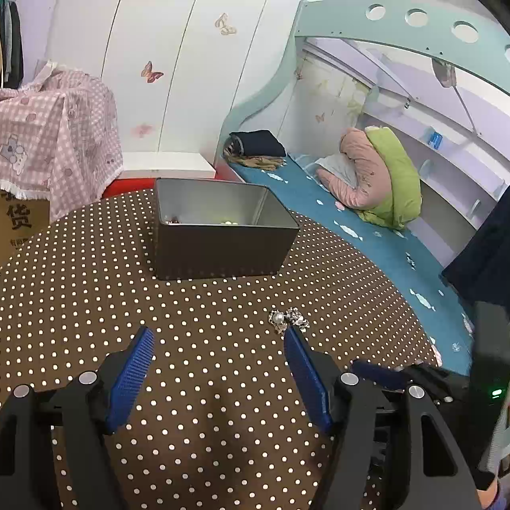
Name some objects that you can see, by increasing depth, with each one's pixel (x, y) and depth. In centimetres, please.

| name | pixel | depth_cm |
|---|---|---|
| dark metal box | [203, 228] | 21.3 |
| blue bed sheet | [412, 268] | 101.8 |
| green pillow | [404, 206] | 113.7 |
| pink pillow | [372, 174] | 115.3 |
| white box | [136, 164] | 118.3 |
| folded dark clothing | [261, 142] | 132.3 |

